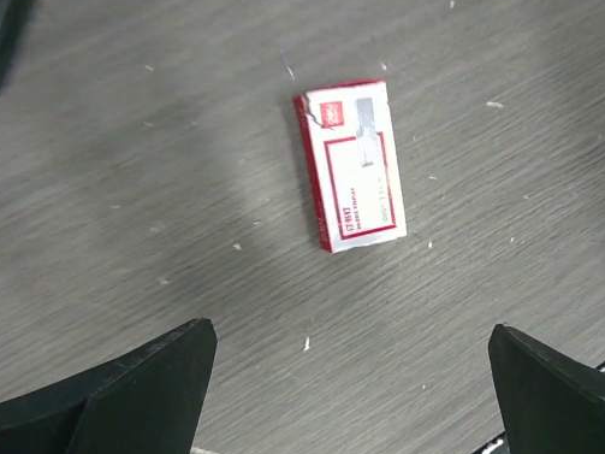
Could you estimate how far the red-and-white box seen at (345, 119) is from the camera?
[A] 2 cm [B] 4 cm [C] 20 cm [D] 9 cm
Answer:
C
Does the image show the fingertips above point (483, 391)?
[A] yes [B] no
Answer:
A
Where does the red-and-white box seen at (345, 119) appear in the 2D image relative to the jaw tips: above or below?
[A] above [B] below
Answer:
A
